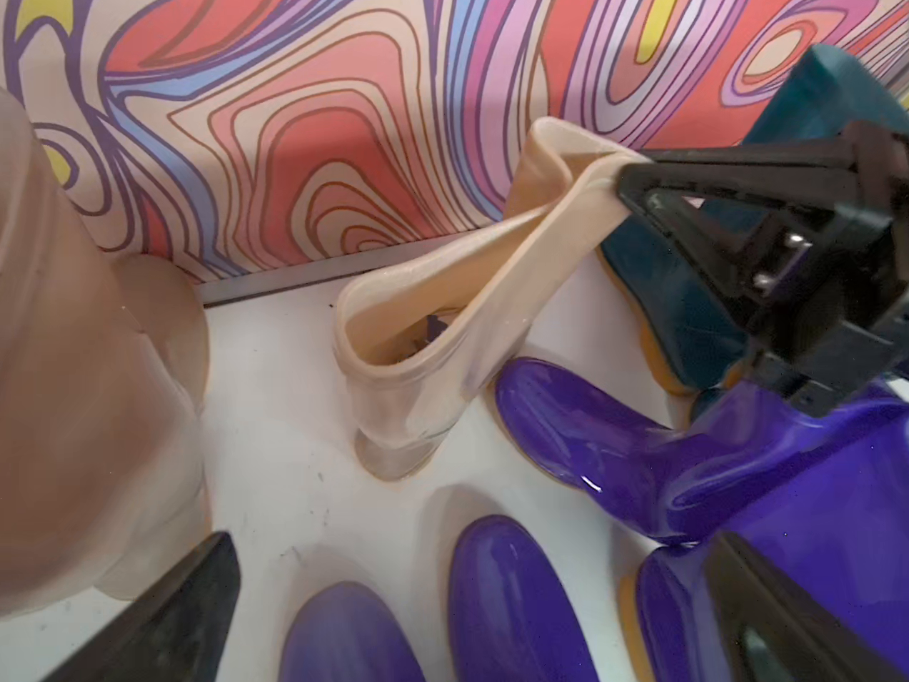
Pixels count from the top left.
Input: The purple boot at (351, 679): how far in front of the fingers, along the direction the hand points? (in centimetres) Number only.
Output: 9.2
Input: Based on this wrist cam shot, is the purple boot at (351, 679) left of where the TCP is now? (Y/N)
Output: Y
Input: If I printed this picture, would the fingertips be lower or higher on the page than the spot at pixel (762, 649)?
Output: higher
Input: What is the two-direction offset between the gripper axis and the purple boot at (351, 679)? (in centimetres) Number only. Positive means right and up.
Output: [-7.0, -23.0]
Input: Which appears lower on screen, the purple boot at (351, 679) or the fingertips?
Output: the purple boot at (351, 679)
